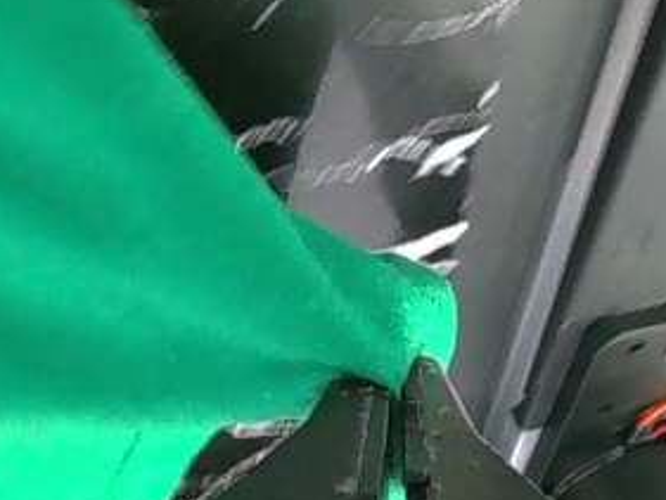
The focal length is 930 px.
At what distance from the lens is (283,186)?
21.4 cm

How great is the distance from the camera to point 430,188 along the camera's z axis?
0.227 m

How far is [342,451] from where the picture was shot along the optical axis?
0.335 ft

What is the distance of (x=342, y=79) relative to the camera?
0.195 meters

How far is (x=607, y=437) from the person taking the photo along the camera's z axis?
1.122 ft

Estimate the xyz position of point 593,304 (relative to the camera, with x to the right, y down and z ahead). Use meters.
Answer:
(0.082, 0.017, 0.286)

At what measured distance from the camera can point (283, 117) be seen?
0.199m

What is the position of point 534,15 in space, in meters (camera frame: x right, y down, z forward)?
(0.043, -0.050, 0.194)

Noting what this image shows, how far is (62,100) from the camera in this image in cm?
17.0

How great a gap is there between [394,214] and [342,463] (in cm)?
13.8

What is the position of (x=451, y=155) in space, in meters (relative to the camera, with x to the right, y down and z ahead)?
(0.029, -0.023, 0.220)

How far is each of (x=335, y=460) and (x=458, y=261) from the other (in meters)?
0.161

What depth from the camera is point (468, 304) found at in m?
0.274

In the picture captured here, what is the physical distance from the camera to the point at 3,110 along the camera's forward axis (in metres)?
0.172

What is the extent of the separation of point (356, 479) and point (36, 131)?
107mm
